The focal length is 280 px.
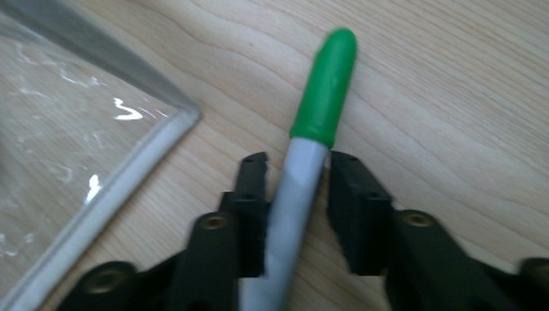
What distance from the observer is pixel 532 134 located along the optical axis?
0.357 ft

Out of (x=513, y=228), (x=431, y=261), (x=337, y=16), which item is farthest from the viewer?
(x=337, y=16)

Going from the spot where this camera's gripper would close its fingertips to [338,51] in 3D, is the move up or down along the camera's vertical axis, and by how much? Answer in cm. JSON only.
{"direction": "up", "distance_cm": 4.6}

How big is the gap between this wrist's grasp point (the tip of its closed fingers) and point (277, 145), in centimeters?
1.3

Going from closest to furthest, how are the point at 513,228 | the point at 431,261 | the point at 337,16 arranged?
the point at 431,261 < the point at 513,228 < the point at 337,16

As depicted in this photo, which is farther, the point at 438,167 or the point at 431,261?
the point at 438,167

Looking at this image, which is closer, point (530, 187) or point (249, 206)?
point (249, 206)

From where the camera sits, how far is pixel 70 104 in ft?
0.414

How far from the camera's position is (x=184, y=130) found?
0.118 metres

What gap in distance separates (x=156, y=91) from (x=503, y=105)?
13.3cm

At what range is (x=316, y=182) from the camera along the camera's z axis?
9.0 cm

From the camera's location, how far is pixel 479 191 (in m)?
0.107

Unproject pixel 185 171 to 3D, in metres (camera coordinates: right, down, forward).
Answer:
(-0.037, 0.007, 0.117)

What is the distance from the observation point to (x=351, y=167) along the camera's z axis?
0.269 ft

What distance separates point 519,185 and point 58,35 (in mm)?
153

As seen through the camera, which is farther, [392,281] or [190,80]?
[190,80]

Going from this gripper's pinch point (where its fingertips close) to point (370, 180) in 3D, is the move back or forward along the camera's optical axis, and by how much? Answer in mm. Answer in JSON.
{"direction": "back", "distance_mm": 37}

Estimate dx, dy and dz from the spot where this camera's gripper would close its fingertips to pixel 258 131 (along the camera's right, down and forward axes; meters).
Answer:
(-0.015, -0.016, 0.005)

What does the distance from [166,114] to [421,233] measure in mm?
105

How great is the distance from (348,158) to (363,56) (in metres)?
0.056

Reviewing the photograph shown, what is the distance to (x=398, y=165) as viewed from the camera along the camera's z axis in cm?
11.1

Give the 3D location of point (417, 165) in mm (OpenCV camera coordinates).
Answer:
(56, 4, 110)

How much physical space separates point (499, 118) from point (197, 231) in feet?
0.397

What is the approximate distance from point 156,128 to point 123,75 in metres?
0.036

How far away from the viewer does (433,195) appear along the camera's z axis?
108mm

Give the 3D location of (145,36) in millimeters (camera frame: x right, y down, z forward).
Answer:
(-59, -55, 130)

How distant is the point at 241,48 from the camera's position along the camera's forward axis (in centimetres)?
12.5
